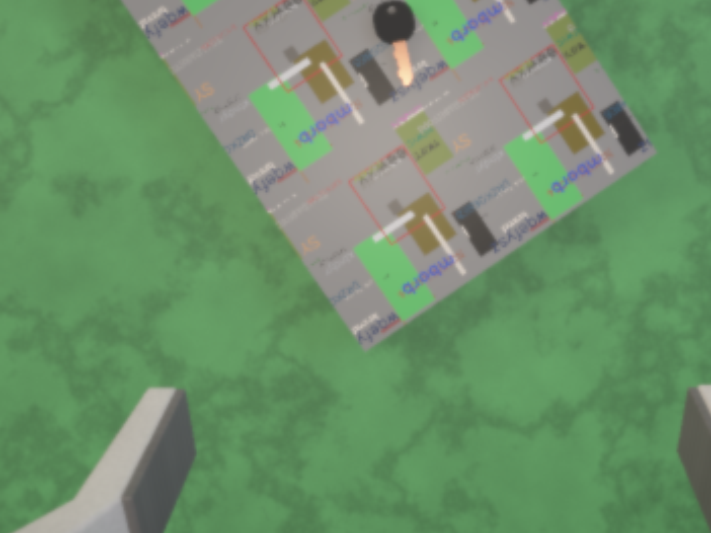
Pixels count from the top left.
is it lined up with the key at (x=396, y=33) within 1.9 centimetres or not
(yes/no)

No.

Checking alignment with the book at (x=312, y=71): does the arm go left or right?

Left.

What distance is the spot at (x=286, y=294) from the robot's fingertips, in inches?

It's 9.4 inches.

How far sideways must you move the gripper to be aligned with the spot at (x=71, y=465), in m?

0.181 metres to the left.

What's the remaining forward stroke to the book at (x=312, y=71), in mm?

Around 224 millimetres forward.

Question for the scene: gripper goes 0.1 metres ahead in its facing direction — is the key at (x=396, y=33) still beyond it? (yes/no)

Yes.

